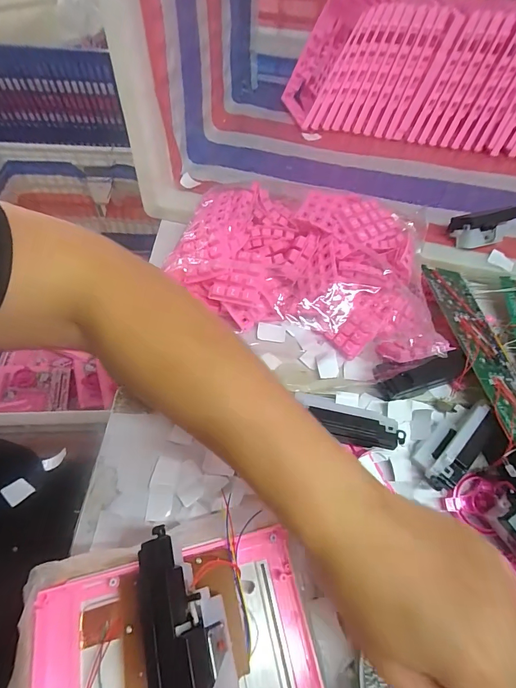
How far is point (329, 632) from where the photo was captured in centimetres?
25.9

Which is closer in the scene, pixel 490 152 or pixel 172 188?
pixel 172 188

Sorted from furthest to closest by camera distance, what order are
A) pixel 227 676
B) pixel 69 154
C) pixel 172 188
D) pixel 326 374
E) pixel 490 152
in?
1. pixel 69 154
2. pixel 490 152
3. pixel 172 188
4. pixel 326 374
5. pixel 227 676

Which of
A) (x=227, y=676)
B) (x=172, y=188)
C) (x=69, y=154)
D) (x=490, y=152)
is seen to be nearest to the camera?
(x=227, y=676)

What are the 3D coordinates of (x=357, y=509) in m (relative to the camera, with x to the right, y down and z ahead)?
(0.052, 0.086, 0.185)

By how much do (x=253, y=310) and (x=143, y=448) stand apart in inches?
6.63

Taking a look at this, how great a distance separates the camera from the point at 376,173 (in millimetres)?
556

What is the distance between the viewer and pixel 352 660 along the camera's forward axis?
0.252m

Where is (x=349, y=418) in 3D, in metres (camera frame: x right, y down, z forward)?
(0.080, 0.065, 0.309)

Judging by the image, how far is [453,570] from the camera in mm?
170

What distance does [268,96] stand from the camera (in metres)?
0.699

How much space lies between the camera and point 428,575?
16.8cm

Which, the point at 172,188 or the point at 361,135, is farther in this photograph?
the point at 361,135

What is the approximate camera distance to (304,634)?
234mm

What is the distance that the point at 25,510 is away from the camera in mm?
355

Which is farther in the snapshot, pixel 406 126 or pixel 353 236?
pixel 406 126

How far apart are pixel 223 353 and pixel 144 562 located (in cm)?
13.8

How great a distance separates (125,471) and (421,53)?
0.676 m

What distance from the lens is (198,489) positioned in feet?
0.990

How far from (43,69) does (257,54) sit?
1.289m

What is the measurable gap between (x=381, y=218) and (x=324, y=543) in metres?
0.333

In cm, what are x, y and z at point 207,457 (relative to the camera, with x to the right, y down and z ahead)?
(-4.6, 10.2, 31.9)

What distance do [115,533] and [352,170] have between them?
1.884ft
